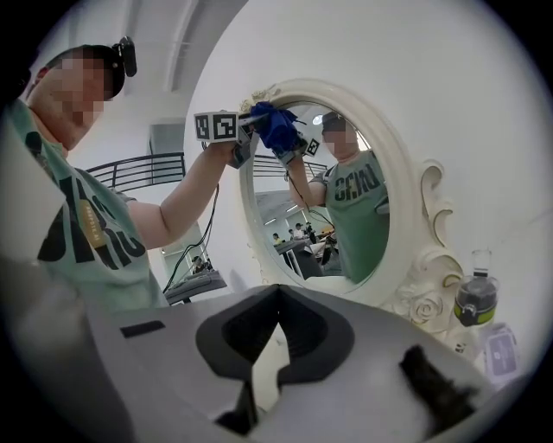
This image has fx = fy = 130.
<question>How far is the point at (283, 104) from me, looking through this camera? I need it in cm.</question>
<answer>27.5</answer>
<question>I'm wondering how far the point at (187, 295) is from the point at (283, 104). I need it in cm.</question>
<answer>91.8</answer>
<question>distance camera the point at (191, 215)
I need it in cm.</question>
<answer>30.7</answer>
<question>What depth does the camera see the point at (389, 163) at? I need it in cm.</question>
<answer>14.2</answer>
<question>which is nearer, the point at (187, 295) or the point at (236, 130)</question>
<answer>point at (236, 130)</answer>
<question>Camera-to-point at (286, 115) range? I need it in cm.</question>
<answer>29.2</answer>
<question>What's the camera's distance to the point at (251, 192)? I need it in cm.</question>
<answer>50.5</answer>
